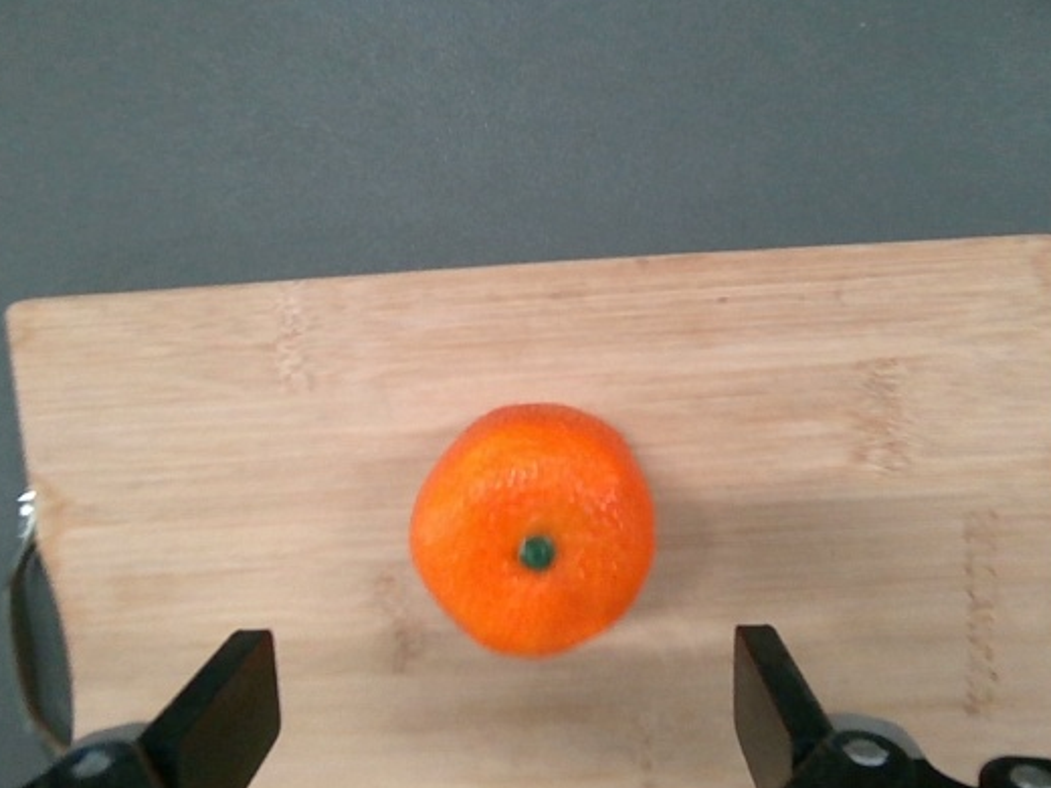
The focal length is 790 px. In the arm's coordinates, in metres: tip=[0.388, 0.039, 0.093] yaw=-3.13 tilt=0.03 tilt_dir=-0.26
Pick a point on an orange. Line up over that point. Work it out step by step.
Orange: pixel (532, 528)
Going straight down, the gripper lands at: (521, 618)
Error right in the picture ≈ 0.003 m
Error up in the picture ≈ 0.024 m
Picture right, in the arm's axes = (cos(yaw), sin(yaw)) = (cos(-3.13), sin(-3.13)) = (-1.000, -0.012)
Picture up, in the arm's axes = (-sin(yaw), cos(yaw)) = (0.012, -1.000)
Move = error right × picture right + error up × picture up = 0.003 × (-1.000, -0.012) + 0.024 × (0.012, -1.000) = (-0.003, -0.024) m
Goal = tip + move = (0.388, 0.039) + (-0.003, -0.024) = (0.385, 0.015) m
Length of the move = √((-0.003)² + (-0.024)²) = 0.024 m
Lined up before the move (within 0.02 m)? 0.024 ≥ 0.02, so no
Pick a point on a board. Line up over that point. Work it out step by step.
Board: pixel (815, 415)
Going straight down, the gripper lands at: (521, 618)
Error right in the picture ≈ 0.089 m
Error up in the picture ≈ 0.044 m
Picture right, in the arm's axes = (cos(yaw), sin(yaw)) = (cos(-3.13), sin(-3.13)) = (-1.000, -0.012)
Picture up, in the arm's axes = (-sin(yaw), cos(yaw)) = (0.012, -1.000)
Move = error right × picture right + error up × picture up = 0.089 × (-1.000, -0.012) + 0.044 × (0.012, -1.000) = (-0.088, -0.045) m
Goal = tip + move = (0.388, 0.039) + (-0.088, -0.045) = (0.300, -0.006) m
Length of the move = √((-0.088)² + (-0.045)²) = 0.099 m
Lined up before the move (within 0.02 m)? 0.099 ≥ 0.02, so no
